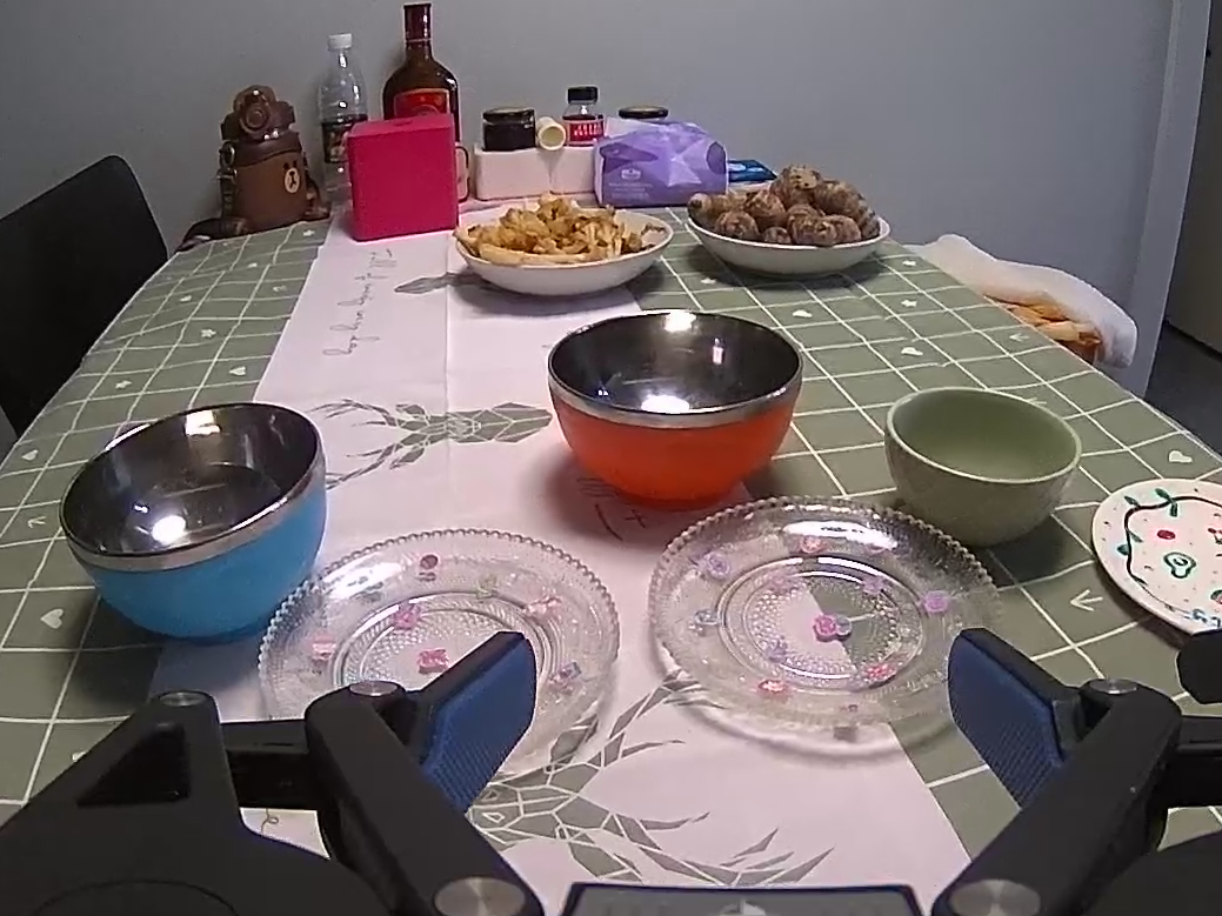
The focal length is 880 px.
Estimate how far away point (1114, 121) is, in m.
1.416
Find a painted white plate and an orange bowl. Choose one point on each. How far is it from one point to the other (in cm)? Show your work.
Painted white plate: pixel (1209, 556), depth ≈ 40.7 cm
Orange bowl: pixel (700, 429), depth ≈ 39.2 cm
Difference across the image ≈ 26.9 cm
Depth difference = 40.7 − 39.2 = 1.5 cm
Total distance = √(difference across the image² + depth difference²) = √(26.9² + 1.5²) = 26.9 cm
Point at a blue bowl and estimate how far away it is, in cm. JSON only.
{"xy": [191, 567], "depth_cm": 28.5}
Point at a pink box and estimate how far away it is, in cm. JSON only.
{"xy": [399, 164], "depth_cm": 84.8}
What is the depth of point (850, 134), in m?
1.269
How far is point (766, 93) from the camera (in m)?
1.196
